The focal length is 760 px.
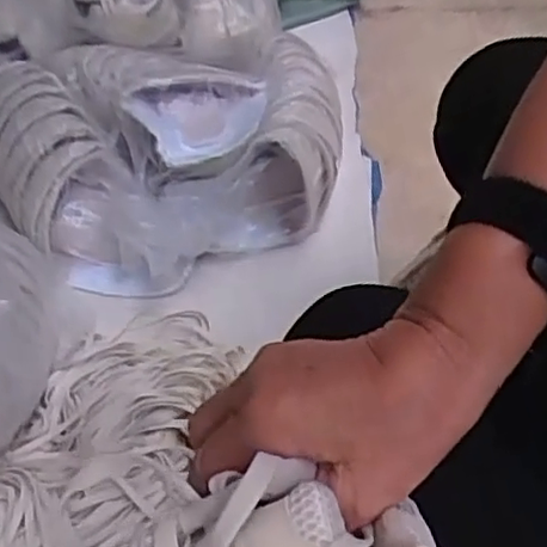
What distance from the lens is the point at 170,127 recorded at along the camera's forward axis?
3.122 ft

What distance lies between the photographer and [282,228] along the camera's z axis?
3.329 feet

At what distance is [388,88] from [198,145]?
1.836 ft

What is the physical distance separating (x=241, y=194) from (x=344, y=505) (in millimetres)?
715

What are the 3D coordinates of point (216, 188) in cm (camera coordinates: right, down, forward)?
(-6.9, -10.3, 93.0)

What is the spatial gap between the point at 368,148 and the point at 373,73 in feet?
0.824

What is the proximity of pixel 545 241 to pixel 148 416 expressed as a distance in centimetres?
50.5

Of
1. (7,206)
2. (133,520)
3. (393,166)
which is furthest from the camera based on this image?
(393,166)

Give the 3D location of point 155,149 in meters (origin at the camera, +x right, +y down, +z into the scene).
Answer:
(-0.143, -0.149, 0.932)

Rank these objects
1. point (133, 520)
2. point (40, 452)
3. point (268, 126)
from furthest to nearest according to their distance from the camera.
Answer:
point (268, 126) > point (40, 452) > point (133, 520)

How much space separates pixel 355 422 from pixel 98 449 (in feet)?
1.619

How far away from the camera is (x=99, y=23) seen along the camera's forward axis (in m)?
1.173

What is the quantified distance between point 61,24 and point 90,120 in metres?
0.284

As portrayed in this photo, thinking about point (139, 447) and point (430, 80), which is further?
point (430, 80)

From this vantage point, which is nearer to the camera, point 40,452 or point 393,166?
point 40,452

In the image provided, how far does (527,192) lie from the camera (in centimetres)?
28.7

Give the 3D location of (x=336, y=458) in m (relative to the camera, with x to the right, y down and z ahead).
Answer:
(0.022, 0.066, 0.268)

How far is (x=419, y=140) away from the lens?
124.8 centimetres

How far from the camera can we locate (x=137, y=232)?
95.3 cm

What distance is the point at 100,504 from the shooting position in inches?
26.47

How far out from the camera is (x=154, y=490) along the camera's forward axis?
0.670 meters

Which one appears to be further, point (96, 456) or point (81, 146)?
point (81, 146)

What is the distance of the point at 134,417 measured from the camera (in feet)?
2.337
